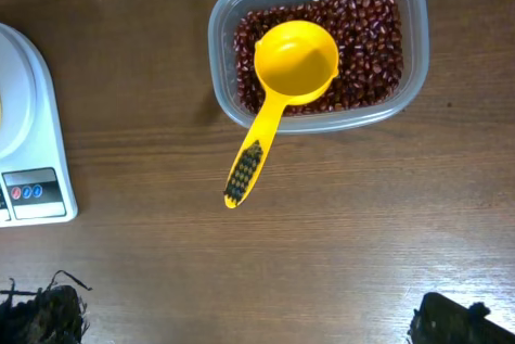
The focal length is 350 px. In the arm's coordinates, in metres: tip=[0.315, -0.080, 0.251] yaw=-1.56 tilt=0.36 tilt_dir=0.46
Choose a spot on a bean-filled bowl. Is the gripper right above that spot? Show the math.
Bean-filled bowl: pixel (371, 15)
Going straight down, the gripper lands at: (296, 187)
Gap right in the image ≈ 0.060 m
Gap up in the image ≈ 0.143 m
Image right, in the arm's axes = (cos(yaw), sin(yaw)) = (cos(-1.56), sin(-1.56)) = (0.011, -1.000)
Image up, in the arm's axes = (-sin(yaw), cos(yaw)) = (1.000, 0.011)
Move = gap right × image right + gap up × image up = 0.060 × (0.011, -1.000) + 0.143 × (1.000, 0.011) = (0.144, -0.058) m
Target = tip + move = (0.315, -0.080) + (0.144, -0.058) = (0.459, -0.138) m
Distance to move = √(0.144² + (-0.058)²) = 0.155 m
Lined up (within 0.02 m)? 0.155 ≥ 0.02, so no
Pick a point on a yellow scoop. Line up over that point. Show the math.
Yellow scoop: pixel (296, 52)
Going straight down, the gripper lands at: (296, 187)
Gap right in the image ≈ 0.001 m
Gap up in the image ≈ 0.115 m
Image right, in the arm's axes = (cos(yaw), sin(yaw)) = (cos(-1.56), sin(-1.56)) = (0.011, -1.000)
Image up, in the arm's axes = (-sin(yaw), cos(yaw)) = (1.000, 0.011)
Move = gap right × image right + gap up × image up = 0.001 × (0.011, -1.000) + 0.115 × (1.000, 0.011) = (0.115, 0.000) m
Target = tip + move = (0.315, -0.080) + (0.115, 0.000) = (0.430, -0.080) m
Distance to move = √(0.115² + 0.000²) = 0.115 m
Lined up already (within 0.02 m)? 0.115 ≥ 0.02, so no
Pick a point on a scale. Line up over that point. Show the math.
Scale: pixel (8, 182)
Going straight down, the gripper lands at: (296, 187)
Gap right in the image ≈ -0.316 m
Gap up in the image ≈ -0.002 m
Image right, in the arm's axes = (cos(yaw), sin(yaw)) = (cos(-1.56), sin(-1.56)) = (0.011, -1.000)
Image up, in the arm's axes = (-sin(yaw), cos(yaw)) = (1.000, 0.011)
Move = gap right × image right + gap up × image up = -0.316 × (0.011, -1.000) + (-0.002) × (1.000, 0.011) = (-0.005, 0.316) m
Target = tip + move = (0.315, -0.080) + (-0.005, 0.316) = (0.310, 0.236) m
Distance to move = √((-0.005)² + 0.316²) = 0.316 m
Lined up already (within 0.02 m)? 0.316 ≥ 0.02, so no
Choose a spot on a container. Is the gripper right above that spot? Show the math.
Container: pixel (343, 119)
Going straight down, the gripper lands at: (296, 187)
Gap right in the image ≈ 0.038 m
Gap up in the image ≈ 0.061 m
Image right, in the arm's axes = (cos(yaw), sin(yaw)) = (cos(-1.56), sin(-1.56)) = (0.011, -1.000)
Image up, in the arm's axes = (-sin(yaw), cos(yaw)) = (1.000, 0.011)
Move = gap right × image right + gap up × image up = 0.038 × (0.011, -1.000) + 0.061 × (1.000, 0.011) = (0.061, -0.037) m
Target = tip + move = (0.315, -0.080) + (0.061, -0.037) = (0.376, -0.117) m
Distance to move = √(0.061² + (-0.037)²) = 0.071 m
Lined up (within 0.02 m)? 0.071 ≥ 0.02, so no
